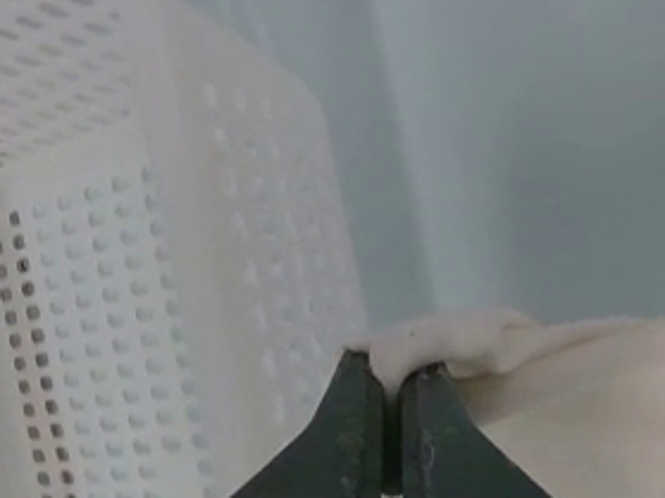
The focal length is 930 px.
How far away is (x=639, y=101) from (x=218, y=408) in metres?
0.134

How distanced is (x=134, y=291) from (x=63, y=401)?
0.199 feet

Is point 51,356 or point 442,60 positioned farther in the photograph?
point 51,356

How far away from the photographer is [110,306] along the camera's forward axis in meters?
0.351

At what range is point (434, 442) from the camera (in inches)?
4.06

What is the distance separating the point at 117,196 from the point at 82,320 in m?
0.052

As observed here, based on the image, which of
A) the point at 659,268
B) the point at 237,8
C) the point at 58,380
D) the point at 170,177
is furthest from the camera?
the point at 58,380

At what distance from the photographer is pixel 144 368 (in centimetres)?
34.3

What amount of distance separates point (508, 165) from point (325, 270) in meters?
0.059

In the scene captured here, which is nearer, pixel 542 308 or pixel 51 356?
pixel 542 308

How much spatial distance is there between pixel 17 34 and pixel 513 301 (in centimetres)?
15.0

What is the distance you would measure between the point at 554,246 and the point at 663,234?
3.0 centimetres

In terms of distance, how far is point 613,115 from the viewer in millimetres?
243

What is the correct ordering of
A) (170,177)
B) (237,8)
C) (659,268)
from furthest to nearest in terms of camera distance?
(237,8) > (659,268) > (170,177)

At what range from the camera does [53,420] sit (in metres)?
0.375

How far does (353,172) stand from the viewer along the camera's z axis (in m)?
0.290

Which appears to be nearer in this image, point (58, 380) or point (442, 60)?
point (442, 60)

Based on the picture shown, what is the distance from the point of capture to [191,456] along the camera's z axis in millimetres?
333

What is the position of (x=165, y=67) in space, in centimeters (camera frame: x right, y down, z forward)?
(-3.2, -3.5, 18.7)

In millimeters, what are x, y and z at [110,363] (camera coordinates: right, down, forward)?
(-80, 42, 353)

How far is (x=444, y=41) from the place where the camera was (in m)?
0.270

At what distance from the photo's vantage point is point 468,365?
0.493ft

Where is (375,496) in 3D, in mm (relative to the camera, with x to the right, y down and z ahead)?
(4, 24, 91)
